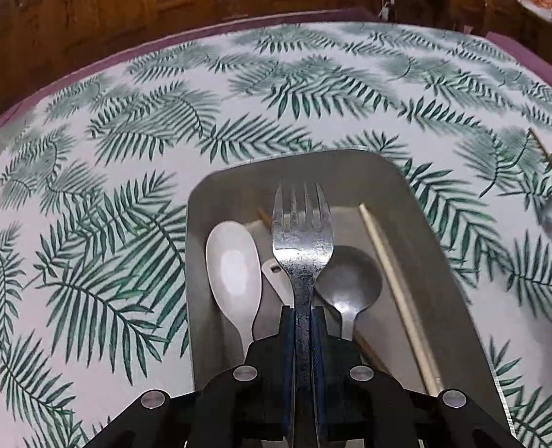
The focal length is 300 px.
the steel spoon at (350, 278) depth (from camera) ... 0.176 m
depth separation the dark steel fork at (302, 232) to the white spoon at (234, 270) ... 0.035 m
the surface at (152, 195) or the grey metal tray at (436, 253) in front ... the grey metal tray at (436, 253)
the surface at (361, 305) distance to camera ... 0.165 m
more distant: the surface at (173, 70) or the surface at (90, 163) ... the surface at (173, 70)
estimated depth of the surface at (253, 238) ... 0.202 m
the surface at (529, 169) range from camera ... 0.229 m
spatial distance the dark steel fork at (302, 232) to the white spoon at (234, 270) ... 0.056 m
